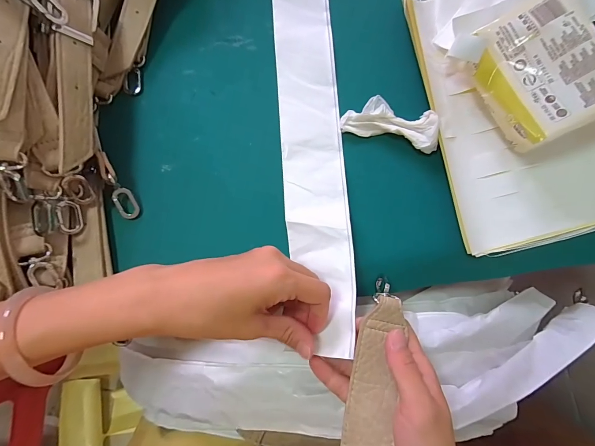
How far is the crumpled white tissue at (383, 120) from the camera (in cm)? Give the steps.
Edge pixels: (341, 117), (437, 141)
Physical size ≈ 9.8 cm
Apparent size = √((437 − 341)² + (141 − 117)²) = 99 px
Focal length ≈ 320 px
Distance from the camera = focal length × physical size / apparent size = 320 × 9.8 / 99 = 31.7 cm
